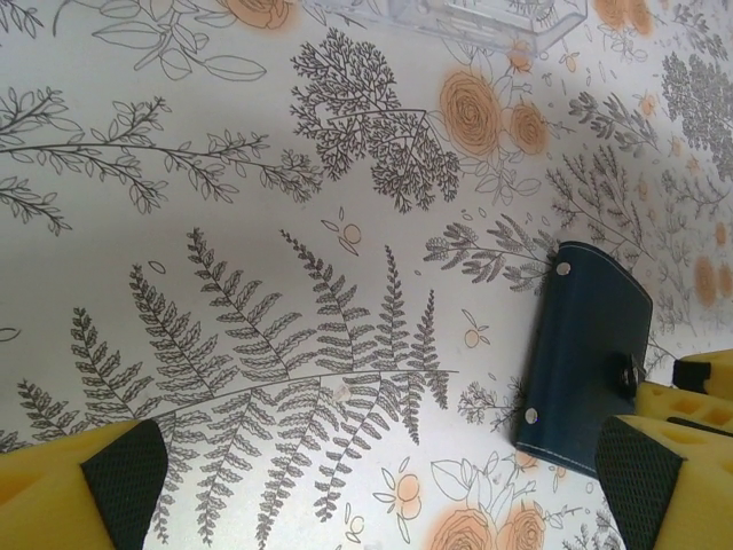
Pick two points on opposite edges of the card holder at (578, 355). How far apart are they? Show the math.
Real size ≈ 10.7 cm
Edge pixels: (565, 466), (609, 257)
Apparent size = √((609 - 565)² + (466 - 257)²) = 214 px
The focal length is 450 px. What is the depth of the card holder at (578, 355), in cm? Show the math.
Distance = focal length · real size / apparent size = 450 · 10.7 / 214 = 22.5 cm
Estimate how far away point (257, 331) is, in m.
0.144
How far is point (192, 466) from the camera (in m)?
0.130
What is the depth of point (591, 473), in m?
0.217
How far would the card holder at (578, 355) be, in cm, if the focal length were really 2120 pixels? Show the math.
Distance = focal length · real size / apparent size = 2120 · 10.7 / 214 = 106.0 cm
